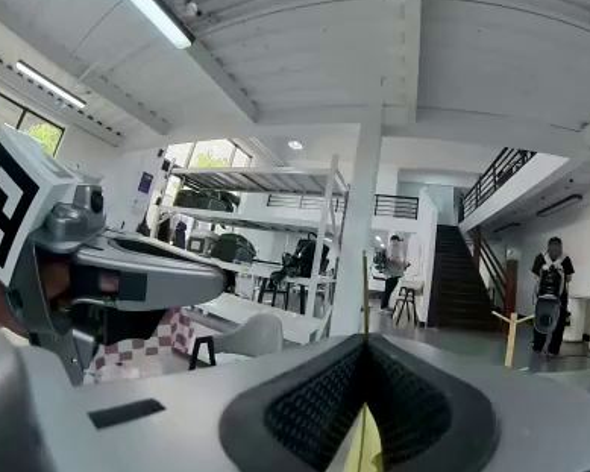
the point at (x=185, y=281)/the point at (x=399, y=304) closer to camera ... the point at (x=185, y=281)
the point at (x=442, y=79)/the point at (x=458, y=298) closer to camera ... the point at (x=442, y=79)
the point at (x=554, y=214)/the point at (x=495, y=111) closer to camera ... the point at (x=495, y=111)
